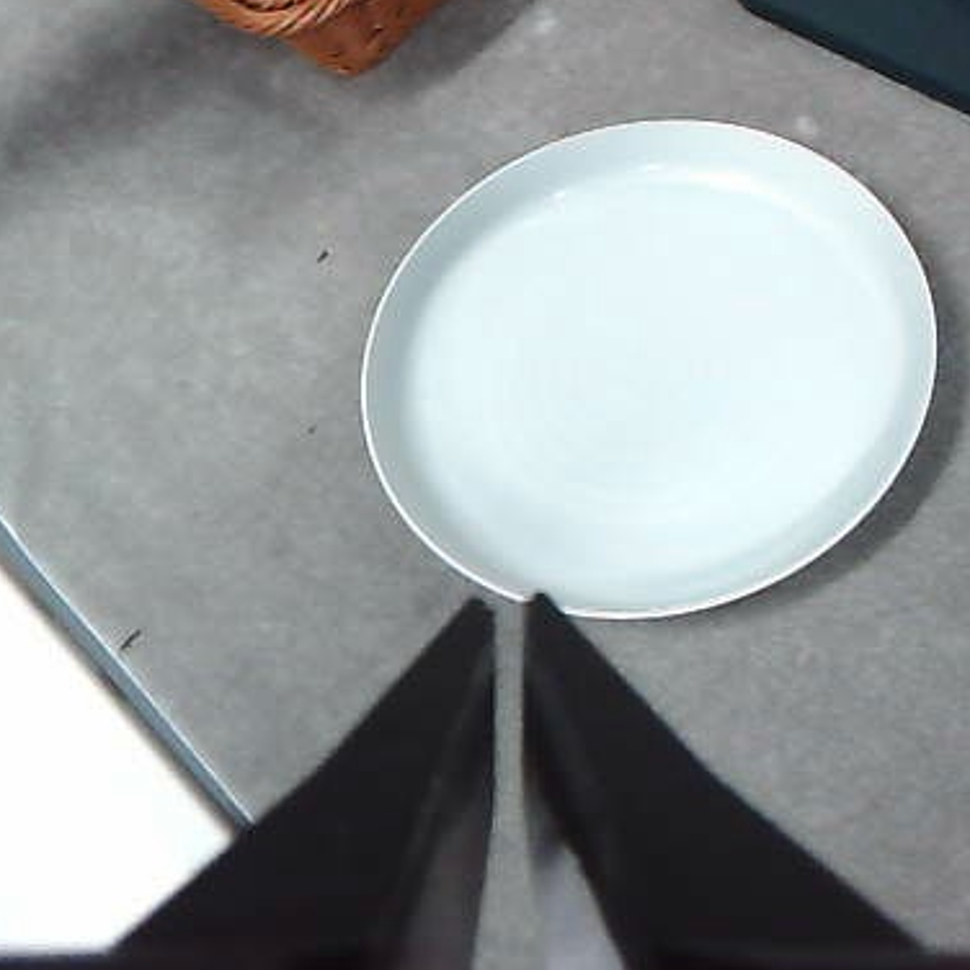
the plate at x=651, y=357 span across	18 cm
